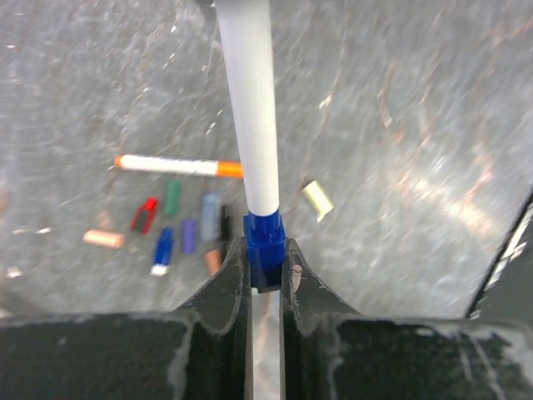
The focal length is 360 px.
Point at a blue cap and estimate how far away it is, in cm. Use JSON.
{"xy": [264, 236], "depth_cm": 11.2}
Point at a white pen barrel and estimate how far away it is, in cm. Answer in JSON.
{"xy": [251, 108], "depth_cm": 7.7}
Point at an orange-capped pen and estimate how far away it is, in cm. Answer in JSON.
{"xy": [176, 166], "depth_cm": 33.2}
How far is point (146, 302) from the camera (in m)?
0.329
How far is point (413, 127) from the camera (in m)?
0.339
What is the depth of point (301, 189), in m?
0.335
